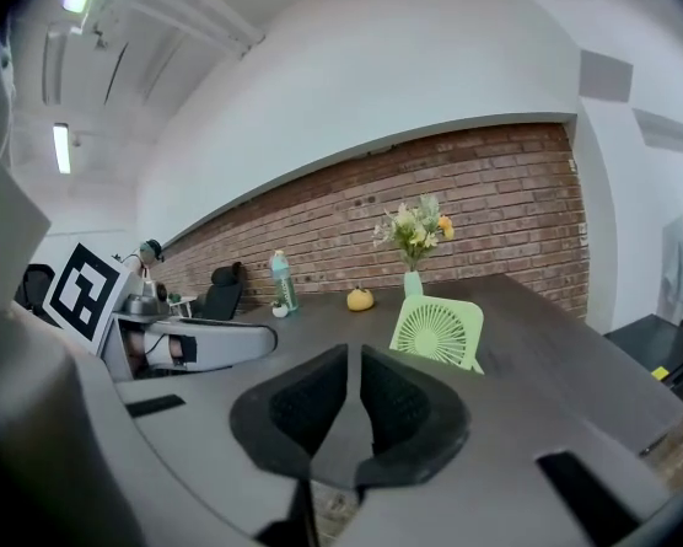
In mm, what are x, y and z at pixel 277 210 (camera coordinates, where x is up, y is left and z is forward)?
(393, 416, 1119)

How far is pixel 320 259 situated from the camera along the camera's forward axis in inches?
41.37

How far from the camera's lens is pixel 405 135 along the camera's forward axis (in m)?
0.643

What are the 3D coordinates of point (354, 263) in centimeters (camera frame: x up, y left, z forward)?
(5.1, -6.7, 96.6)

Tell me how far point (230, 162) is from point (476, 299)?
1571 mm

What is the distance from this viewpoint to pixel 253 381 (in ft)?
1.174

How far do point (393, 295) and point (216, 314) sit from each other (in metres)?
1.173

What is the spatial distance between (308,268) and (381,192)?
0.591 metres

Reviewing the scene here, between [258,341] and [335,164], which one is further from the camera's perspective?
[335,164]

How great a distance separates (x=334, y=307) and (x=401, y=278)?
0.355 meters

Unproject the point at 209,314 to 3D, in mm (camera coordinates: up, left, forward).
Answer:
(-310, 971, 1226)

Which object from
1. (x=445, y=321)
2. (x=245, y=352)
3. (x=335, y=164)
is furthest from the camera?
(x=335, y=164)

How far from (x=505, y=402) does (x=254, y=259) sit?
55.95 inches

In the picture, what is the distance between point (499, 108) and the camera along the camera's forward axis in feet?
1.375

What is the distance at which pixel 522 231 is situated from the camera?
59.5cm

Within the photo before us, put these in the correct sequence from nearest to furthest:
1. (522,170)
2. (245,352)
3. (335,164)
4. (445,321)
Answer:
(245,352)
(445,321)
(522,170)
(335,164)

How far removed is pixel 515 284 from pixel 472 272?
0.217 metres

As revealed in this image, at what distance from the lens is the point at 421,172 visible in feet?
2.411

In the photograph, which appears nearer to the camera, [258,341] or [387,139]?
[258,341]

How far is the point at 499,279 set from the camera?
2.024 feet

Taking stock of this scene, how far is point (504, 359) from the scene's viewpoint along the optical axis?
250mm

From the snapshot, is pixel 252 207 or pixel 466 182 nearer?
pixel 466 182

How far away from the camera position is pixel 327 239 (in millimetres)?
1006
